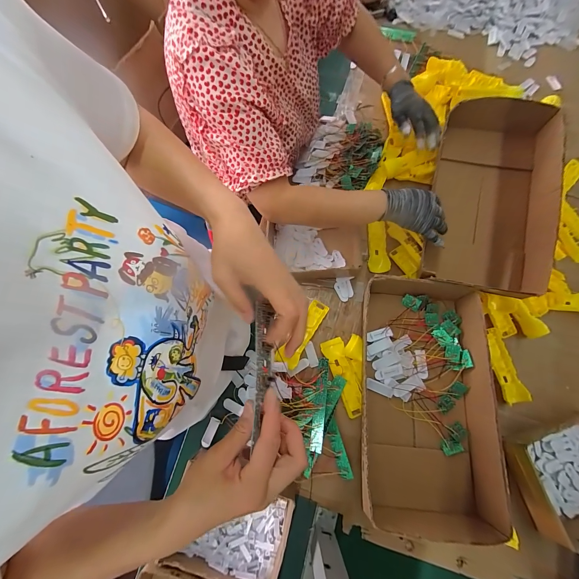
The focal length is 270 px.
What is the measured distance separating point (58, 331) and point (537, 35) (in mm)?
1430

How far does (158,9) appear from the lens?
1004mm

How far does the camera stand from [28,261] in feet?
0.529

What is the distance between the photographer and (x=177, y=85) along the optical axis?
44.3cm

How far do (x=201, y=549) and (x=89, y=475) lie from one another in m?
0.462

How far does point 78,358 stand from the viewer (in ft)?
0.607

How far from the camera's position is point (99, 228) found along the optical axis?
189 millimetres

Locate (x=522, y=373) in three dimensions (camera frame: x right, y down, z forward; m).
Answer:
(0.516, 0.187, 0.607)

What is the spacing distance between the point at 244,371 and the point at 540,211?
705 millimetres

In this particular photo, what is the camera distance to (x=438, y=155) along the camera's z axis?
0.657 metres

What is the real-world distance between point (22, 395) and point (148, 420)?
0.086 meters

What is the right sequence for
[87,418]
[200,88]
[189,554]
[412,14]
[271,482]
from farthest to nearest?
[412,14], [189,554], [200,88], [271,482], [87,418]

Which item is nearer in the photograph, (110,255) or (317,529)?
(110,255)

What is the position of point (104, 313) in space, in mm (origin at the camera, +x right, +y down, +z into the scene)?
(-133, 17, 198)

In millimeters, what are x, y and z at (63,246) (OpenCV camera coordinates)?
(-146, -28, 177)

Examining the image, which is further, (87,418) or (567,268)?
(567,268)

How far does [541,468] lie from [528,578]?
0.607 ft

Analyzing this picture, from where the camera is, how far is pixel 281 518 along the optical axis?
50.4cm

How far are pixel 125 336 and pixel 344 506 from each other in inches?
21.91

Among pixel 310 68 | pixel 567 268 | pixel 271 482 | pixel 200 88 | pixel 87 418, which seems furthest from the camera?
pixel 567 268

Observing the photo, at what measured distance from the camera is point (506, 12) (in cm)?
88.5

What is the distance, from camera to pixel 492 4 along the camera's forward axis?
2.893 feet
